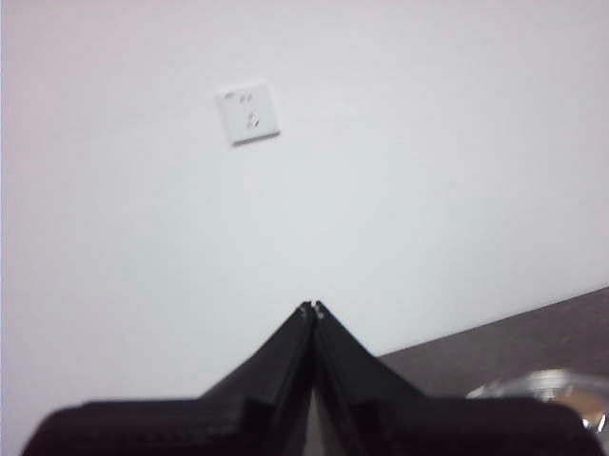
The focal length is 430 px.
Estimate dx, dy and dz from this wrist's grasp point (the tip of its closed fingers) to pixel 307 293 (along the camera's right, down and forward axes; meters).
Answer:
(-0.007, 0.100, 0.712)

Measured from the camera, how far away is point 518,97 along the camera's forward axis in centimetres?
81.7

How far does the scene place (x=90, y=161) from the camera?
28.68 inches

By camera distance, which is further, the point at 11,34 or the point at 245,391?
the point at 11,34

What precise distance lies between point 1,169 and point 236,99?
400mm

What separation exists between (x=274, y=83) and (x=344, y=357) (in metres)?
0.718

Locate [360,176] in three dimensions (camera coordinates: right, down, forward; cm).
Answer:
(9.1, -9.8, 80.5)

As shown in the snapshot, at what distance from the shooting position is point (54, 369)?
2.558 ft

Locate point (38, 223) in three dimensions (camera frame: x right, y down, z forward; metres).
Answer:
(-0.460, -0.008, 0.731)

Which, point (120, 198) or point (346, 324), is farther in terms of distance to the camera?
point (346, 324)

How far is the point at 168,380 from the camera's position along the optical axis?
2.719ft

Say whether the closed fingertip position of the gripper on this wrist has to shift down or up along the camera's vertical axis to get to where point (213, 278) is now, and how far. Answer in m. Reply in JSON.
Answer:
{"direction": "down", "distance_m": 0.067}

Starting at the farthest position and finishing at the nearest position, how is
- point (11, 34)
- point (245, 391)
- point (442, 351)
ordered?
point (442, 351) → point (11, 34) → point (245, 391)

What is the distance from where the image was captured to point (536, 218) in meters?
0.883

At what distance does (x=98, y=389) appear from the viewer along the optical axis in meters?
0.802

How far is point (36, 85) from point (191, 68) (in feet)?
0.805

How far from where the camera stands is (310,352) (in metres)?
0.115

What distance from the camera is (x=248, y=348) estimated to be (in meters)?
0.854

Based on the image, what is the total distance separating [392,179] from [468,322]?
0.367 metres

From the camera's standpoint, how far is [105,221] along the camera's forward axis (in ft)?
2.460

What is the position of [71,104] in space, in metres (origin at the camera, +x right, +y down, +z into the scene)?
(-0.391, -0.202, 0.709)

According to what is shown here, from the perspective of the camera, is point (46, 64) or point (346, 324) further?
point (346, 324)

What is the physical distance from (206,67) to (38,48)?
0.857 feet

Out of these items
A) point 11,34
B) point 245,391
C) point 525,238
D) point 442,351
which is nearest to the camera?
point 245,391

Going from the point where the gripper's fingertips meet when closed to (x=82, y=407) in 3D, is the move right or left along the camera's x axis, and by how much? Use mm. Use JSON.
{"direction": "left", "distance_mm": 29}

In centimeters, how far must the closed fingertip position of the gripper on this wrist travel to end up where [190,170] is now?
67.2

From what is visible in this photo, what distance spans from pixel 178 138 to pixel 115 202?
15.5 cm
